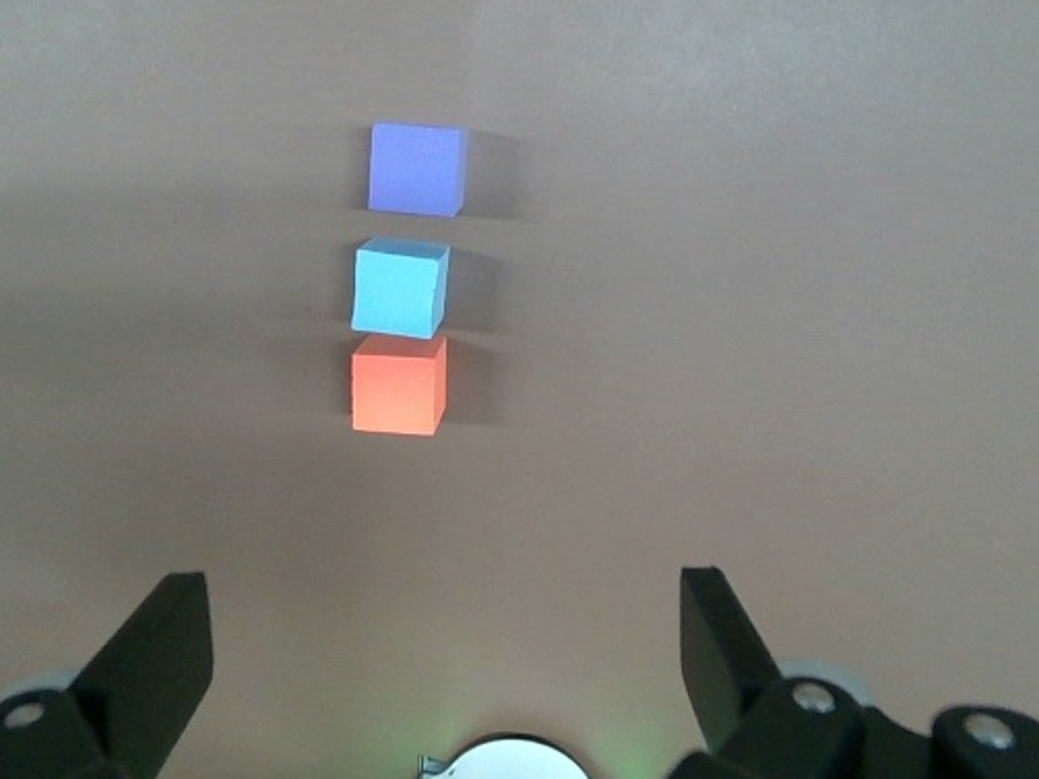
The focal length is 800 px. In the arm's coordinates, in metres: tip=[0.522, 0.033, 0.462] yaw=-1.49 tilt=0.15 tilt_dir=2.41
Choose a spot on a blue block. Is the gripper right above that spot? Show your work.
Blue block: at (418, 160)
Where the gripper would land: (542, 240)
Error right in the image ≈ -0.082 m
Error up in the image ≈ 0.065 m
Image right, in the arm's axes = (cos(yaw), sin(yaw)) = (cos(-1.49), sin(-1.49)) = (0.081, -0.997)
Image up, in the arm's axes = (-sin(yaw), cos(yaw)) = (0.997, 0.081)
Move = error right · image right + error up · image up = -0.082 · (0.081, -0.997) + 0.065 · (0.997, 0.081) = (0.058, 0.087) m
Target = tip + move = (0.522, 0.033) + (0.058, 0.087) = (0.580, 0.120) m
Length of the move = √(0.058² + 0.087²) = 0.105 m
Lined up (within 0.02 m)? 0.105 ≥ 0.02, so no
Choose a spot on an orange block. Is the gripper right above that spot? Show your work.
Orange block: at (399, 372)
Where the gripper would land: (542, 240)
Error right in the image ≈ -0.103 m
Error up in the image ≈ -0.090 m
Image right, in the arm's axes = (cos(yaw), sin(yaw)) = (cos(-1.49), sin(-1.49)) = (0.081, -0.997)
Image up, in the arm's axes = (-sin(yaw), cos(yaw)) = (0.997, 0.081)
Move = error right · image right + error up · image up = -0.103 · (0.081, -0.997) + (-0.090) · (0.997, 0.081) = (-0.098, 0.095) m
Target = tip + move = (0.522, 0.033) + (-0.098, 0.095) = (0.424, 0.128) m
Length of the move = √((-0.098)² + 0.095²) = 0.136 m
Lined up (within 0.02 m)? 0.136 ≥ 0.02, so no
